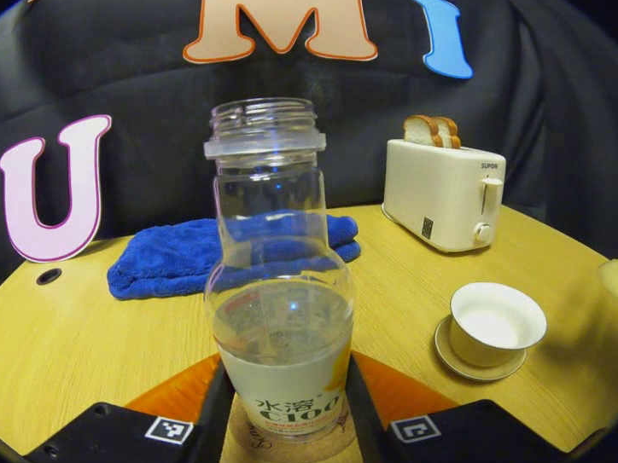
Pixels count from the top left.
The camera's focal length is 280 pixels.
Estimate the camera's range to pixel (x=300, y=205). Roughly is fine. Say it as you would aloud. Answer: nine centimetres
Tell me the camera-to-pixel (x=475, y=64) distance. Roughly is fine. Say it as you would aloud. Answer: forty-six centimetres
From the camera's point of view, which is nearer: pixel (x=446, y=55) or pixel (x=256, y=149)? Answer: pixel (x=256, y=149)
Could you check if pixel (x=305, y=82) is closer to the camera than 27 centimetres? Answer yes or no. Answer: no
